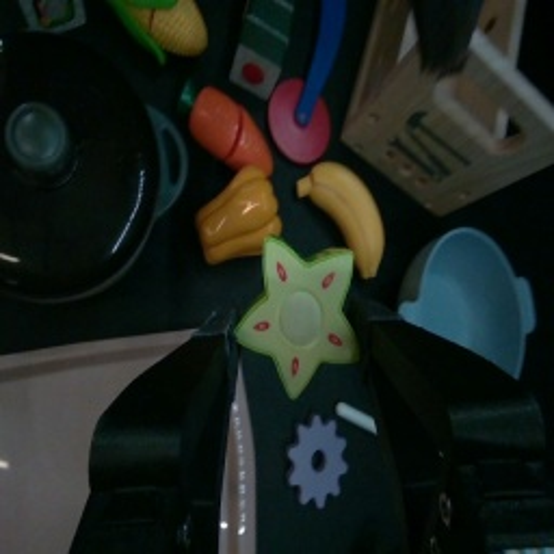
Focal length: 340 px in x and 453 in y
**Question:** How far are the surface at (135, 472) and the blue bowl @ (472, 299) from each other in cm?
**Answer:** 37.2 cm.

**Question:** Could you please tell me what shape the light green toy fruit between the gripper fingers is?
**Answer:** It is shaped like a five-pointed star.

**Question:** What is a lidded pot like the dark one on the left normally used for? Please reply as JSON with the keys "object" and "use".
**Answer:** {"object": "lidded pot", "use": "cooking food"}

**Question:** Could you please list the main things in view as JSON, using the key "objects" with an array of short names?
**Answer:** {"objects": ["toy star fruit", "toy banana", "toy bell pepper", "toy carrot", "toy corn", "blue bowl", "black pot with lid", "wooden box", "purple gear", "pink tray", "red disc with blue handle", "white stick", "black gripper"]}

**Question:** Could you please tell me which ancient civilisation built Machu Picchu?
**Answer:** Machu Picchu was built by the Inca civilisation.

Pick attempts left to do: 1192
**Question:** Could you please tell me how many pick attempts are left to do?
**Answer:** There are 1192 pick attempts left to do.

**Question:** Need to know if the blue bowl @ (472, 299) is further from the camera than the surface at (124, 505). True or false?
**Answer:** True.

